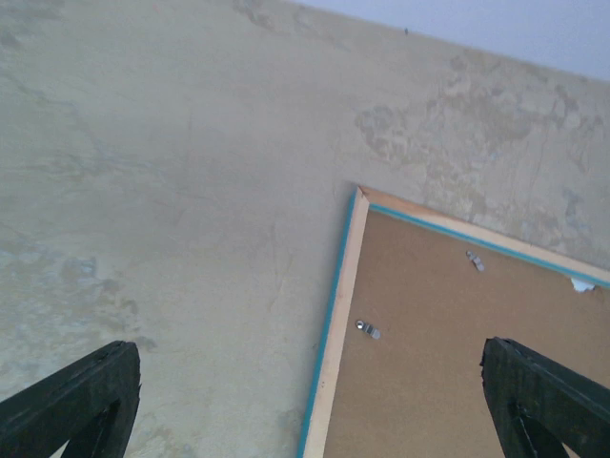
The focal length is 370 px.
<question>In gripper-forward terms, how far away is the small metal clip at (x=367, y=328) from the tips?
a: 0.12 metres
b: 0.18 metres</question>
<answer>b</answer>
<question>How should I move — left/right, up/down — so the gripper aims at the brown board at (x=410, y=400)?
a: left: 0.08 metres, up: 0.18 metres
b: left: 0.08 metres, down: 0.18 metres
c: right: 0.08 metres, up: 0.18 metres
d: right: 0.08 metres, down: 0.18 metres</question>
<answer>d</answer>
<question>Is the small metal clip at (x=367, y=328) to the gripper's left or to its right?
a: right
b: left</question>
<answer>a</answer>
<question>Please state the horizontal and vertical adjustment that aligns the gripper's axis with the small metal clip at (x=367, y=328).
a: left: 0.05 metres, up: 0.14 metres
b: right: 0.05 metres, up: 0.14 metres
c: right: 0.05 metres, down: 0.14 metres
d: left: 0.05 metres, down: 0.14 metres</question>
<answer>c</answer>
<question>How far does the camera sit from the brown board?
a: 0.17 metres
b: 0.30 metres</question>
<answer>b</answer>
